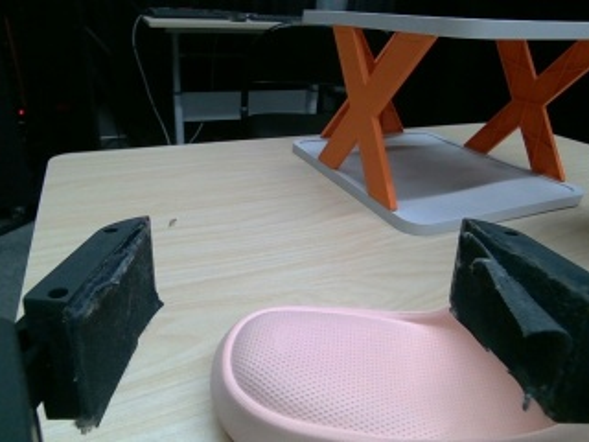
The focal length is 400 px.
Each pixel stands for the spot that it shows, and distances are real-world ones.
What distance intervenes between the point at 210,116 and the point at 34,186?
0.894 metres

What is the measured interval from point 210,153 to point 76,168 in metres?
0.161

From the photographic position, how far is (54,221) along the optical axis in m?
0.335

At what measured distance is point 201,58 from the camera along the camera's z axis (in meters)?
1.936

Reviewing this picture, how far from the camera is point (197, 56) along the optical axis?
6.039 feet

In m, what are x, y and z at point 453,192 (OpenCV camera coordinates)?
(0.166, -0.030, 0.429)

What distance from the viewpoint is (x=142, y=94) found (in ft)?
6.565

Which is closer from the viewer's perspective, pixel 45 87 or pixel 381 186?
pixel 381 186

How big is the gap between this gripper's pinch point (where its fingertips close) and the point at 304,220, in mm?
257

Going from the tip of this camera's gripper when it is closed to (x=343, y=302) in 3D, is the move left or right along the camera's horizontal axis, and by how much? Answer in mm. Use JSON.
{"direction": "right", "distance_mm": 30}

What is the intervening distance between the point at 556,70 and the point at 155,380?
1.644ft

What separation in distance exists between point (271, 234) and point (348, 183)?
0.428 feet

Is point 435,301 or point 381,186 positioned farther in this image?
point 381,186

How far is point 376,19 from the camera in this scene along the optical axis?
0.350m

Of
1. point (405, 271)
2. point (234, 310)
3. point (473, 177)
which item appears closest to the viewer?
point (234, 310)

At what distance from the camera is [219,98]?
6.466 ft

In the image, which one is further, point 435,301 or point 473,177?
point 473,177

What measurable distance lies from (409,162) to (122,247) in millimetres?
464

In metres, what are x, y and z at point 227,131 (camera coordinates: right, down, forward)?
(-0.354, -0.467, 2.075)

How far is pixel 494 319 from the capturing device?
8.3 centimetres

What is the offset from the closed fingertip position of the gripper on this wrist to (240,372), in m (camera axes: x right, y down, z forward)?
(-0.027, 0.061, 0.064)

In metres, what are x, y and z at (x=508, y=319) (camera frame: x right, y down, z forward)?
(0.040, 0.019, 0.077)

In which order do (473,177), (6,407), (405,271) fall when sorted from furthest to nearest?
(473,177)
(405,271)
(6,407)

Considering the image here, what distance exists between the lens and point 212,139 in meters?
2.073

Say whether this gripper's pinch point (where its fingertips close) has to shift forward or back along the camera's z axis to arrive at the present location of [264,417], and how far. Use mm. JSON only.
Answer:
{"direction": "forward", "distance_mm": 40}

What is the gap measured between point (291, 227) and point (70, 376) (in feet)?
0.970

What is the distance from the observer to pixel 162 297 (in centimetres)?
26.0
